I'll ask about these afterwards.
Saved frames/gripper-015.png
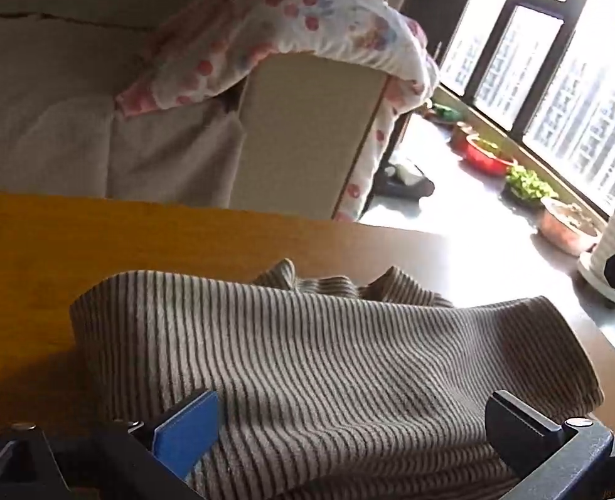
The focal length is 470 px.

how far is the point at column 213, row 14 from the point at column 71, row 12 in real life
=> 69.6cm.
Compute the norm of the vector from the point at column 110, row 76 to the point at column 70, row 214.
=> 57.0cm.
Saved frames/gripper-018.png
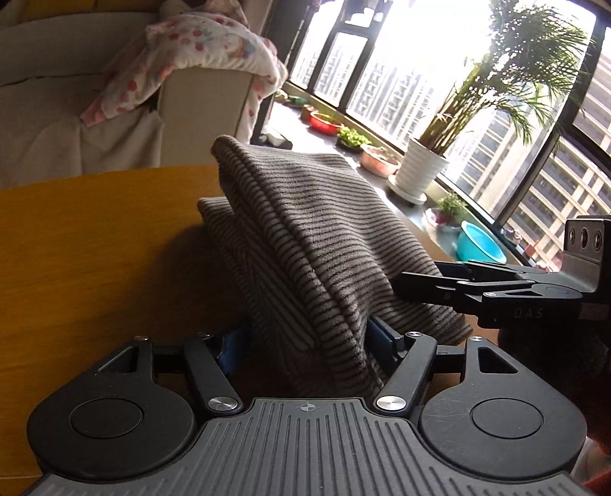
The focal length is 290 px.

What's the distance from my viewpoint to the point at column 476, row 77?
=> 134.2cm.
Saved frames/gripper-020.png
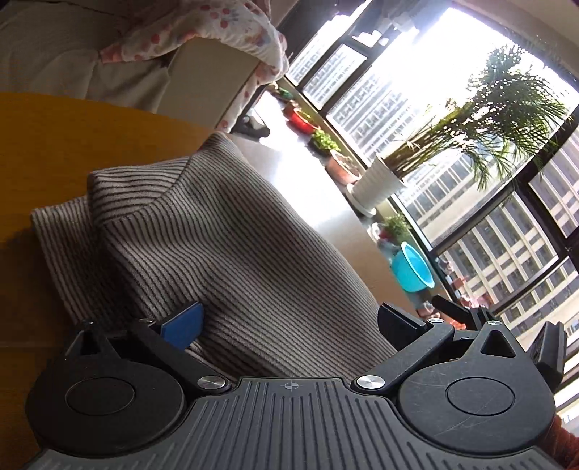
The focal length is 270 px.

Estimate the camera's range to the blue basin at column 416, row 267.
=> 181.2cm.
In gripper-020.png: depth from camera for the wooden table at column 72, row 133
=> 17.5cm.
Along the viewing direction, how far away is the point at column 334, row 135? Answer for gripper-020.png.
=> 262.5cm.
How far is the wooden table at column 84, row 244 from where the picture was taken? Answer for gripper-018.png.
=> 16.9cm.
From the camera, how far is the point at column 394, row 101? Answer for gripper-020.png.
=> 226.3cm.
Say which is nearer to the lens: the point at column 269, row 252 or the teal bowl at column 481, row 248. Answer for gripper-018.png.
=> The point at column 269, row 252.
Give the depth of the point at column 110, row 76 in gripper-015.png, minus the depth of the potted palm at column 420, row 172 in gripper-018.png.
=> -101.7cm.
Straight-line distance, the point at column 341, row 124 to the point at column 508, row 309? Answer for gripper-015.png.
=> 58.5cm.
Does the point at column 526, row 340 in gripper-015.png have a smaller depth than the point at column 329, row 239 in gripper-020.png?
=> Yes.
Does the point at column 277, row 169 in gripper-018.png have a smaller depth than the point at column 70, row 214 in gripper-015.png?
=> Yes.
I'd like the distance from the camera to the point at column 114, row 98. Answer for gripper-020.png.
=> 52.1cm.
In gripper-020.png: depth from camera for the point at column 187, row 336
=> 11.2cm.
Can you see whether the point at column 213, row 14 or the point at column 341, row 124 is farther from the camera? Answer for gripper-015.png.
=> The point at column 341, row 124.
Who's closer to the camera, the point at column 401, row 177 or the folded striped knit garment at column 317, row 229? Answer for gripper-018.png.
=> The folded striped knit garment at column 317, row 229.
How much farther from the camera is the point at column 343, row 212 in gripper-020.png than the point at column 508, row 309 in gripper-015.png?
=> 16.4cm.
